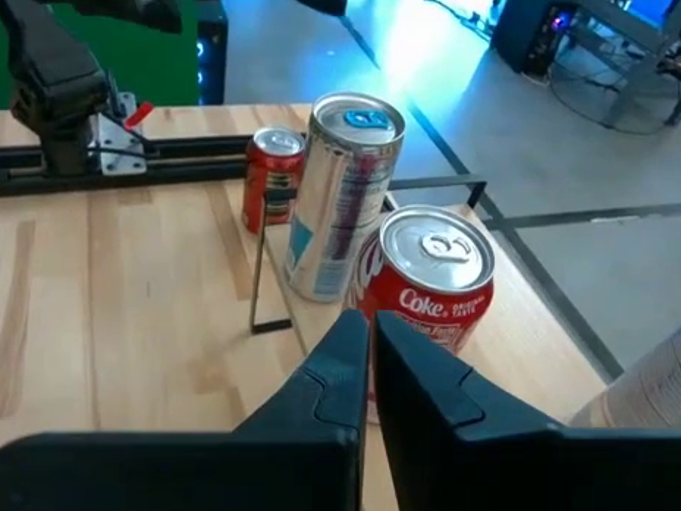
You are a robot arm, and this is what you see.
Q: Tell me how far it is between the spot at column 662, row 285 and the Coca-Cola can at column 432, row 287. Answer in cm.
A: About 219.5 cm
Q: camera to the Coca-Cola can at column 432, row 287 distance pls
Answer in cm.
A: About 20.2 cm
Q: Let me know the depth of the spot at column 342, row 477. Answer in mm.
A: About 37 mm
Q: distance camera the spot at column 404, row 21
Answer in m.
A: About 3.634 m
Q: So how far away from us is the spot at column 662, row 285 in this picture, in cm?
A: About 197.1 cm
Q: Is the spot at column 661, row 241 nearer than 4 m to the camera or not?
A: Yes
